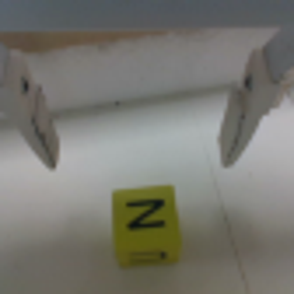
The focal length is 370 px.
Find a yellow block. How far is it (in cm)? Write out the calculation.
Pixel: (145, 229)
Opposite edges: (113, 229), (175, 223)
Size in the image = √((175 - 113)² + (229 - 223)²) = 62 px
Real size ≈ 3.3 cm
Depth = focal length · real size / size in the image = 370 · 3.3 / 62 = 19.7 cm
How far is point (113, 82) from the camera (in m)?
0.258
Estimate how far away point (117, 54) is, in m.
0.237
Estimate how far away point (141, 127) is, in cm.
26.7
